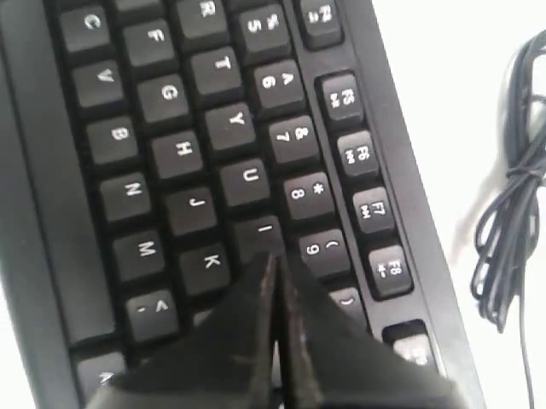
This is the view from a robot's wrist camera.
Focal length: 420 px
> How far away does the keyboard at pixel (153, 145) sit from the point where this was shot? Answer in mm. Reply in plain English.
Seen from the camera, the keyboard at pixel (153, 145) lies at a depth of 136 millimeters.
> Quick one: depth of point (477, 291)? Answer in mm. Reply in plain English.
The scene depth at point (477, 291) is 151 millimeters.
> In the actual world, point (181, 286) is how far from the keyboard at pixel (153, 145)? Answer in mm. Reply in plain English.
Point (181, 286) and the keyboard at pixel (153, 145) are 46 millimeters apart.
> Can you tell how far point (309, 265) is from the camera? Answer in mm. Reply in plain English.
Judging by eye, point (309, 265) is 133 millimeters from the camera.
